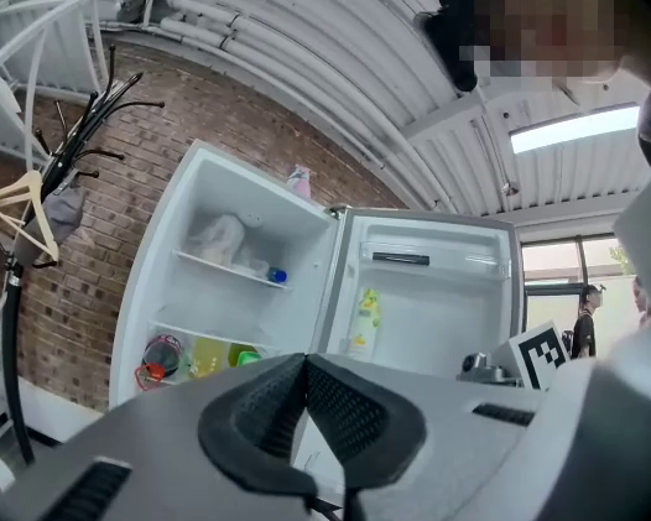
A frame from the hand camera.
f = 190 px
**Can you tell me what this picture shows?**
A robot gripper's wide-angle view of a small white fridge standing open in front of a brick wall, with a few items inside.

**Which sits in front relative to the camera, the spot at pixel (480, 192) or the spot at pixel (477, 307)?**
The spot at pixel (477, 307)

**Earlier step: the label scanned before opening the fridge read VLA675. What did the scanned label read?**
VLA675

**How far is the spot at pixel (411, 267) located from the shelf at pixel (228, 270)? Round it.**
Approx. 22 inches

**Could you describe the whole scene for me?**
A small fridge stands open with a plastic bag, a blue-capped item and some colourful containers on its shelves, and a yellow and white carton in its door. Behind it are a brick wall and a white ribbed ceiling with pipes, with a dark coat stand on the left. On the right are a black and white marker, large windows and people, one of them close to the camera with a blurred face.

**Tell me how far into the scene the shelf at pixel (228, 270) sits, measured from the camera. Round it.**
Approx. 23 inches

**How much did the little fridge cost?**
I can't tell from the photo.

